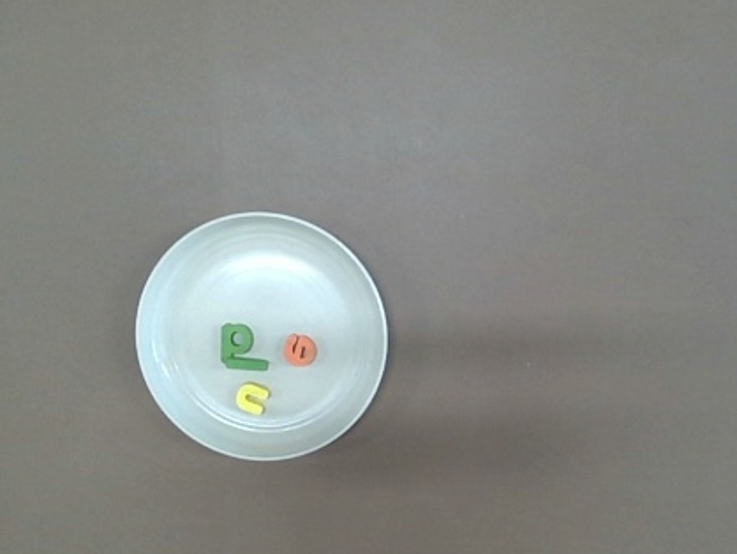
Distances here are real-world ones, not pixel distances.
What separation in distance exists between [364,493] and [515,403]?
149 millimetres

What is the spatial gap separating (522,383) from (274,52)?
0.331 m

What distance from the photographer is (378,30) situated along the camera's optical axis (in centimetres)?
54.2

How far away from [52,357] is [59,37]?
0.256m

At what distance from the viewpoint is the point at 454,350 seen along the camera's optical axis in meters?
0.558

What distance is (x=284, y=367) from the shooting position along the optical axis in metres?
0.558

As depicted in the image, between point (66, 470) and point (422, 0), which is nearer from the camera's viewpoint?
point (422, 0)

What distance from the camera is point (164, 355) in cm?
55.1

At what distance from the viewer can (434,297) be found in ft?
1.822

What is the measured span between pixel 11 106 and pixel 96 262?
13.8 centimetres

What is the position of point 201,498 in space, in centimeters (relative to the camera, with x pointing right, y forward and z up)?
(-14.3, 57.2, -19.0)

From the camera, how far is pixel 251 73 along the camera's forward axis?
0.547 metres

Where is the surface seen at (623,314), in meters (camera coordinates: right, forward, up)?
(0.208, 0.552, -0.031)

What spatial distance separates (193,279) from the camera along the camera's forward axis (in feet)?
1.814

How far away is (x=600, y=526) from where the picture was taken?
562mm

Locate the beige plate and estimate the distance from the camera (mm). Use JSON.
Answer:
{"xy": [263, 334], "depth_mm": 557}

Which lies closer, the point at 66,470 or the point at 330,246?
the point at 330,246
